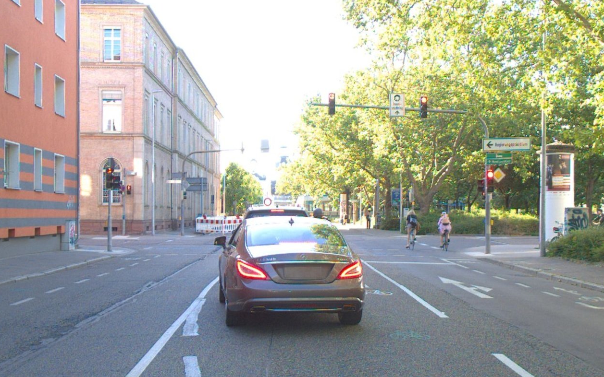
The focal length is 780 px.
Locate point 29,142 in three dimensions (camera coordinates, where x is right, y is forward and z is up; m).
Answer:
(-8.88, 25.34, 1.42)

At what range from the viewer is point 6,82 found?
23.3 m

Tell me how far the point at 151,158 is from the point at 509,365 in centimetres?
4517

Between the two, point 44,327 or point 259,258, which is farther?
point 44,327

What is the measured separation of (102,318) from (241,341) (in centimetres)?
319

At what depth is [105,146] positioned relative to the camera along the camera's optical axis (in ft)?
158

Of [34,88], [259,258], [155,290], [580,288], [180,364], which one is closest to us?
[180,364]

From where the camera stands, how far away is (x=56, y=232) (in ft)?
92.5

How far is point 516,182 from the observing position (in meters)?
63.3

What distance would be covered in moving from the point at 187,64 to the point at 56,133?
3801 centimetres

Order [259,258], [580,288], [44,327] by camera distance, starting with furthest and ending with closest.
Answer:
[580,288] > [44,327] > [259,258]

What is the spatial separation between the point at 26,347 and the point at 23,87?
17478 mm

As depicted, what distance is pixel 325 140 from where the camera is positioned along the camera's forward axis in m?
75.1

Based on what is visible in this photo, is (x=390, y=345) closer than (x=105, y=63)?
Yes

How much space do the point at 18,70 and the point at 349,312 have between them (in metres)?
18.0

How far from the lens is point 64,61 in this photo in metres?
29.4

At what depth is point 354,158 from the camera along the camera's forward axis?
73007 mm

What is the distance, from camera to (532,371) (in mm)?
7588

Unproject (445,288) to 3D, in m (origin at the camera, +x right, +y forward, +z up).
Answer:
(2.98, 16.05, -1.98)

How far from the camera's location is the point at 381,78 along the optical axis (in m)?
53.2

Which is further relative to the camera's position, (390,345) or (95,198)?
(95,198)

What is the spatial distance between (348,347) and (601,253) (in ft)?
50.4

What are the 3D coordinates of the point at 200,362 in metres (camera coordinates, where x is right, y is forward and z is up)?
(-1.04, 7.87, -1.69)
